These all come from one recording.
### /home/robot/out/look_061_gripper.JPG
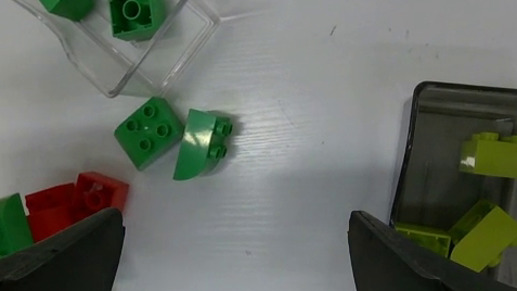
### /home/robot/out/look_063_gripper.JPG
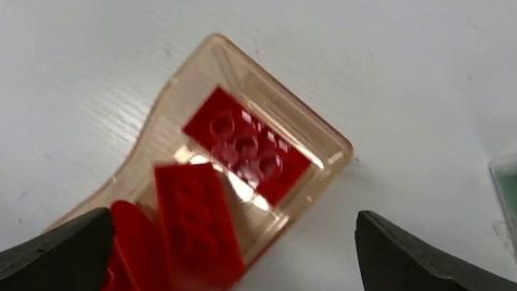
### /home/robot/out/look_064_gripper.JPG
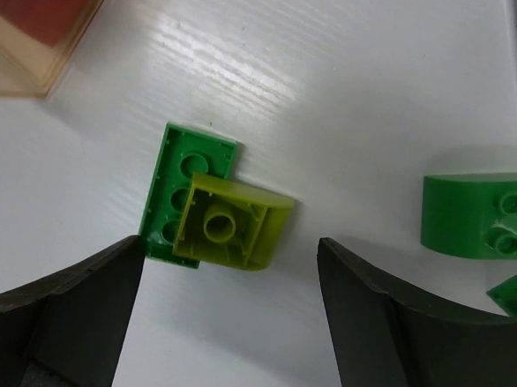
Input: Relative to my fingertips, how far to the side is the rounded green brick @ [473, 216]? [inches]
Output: right 3.8 inches
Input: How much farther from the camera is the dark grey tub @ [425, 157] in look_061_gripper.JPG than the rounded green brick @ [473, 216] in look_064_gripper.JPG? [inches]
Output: 5.4 inches
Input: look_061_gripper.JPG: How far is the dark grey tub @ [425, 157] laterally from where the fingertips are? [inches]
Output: right 4.6 inches
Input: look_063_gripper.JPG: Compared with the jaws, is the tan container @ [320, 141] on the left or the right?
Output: right
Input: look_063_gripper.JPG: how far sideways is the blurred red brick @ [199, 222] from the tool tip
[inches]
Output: left 0.7 inches
